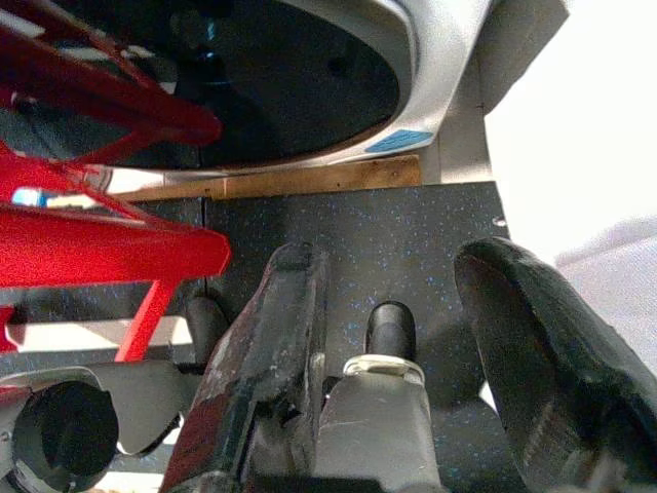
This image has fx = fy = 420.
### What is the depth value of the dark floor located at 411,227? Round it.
0.63 m

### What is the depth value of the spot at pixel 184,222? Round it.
0.70 m

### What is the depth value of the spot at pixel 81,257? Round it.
0.42 m

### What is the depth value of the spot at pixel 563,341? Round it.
0.06 m

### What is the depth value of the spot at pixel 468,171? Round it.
0.72 m

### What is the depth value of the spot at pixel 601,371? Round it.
0.06 m

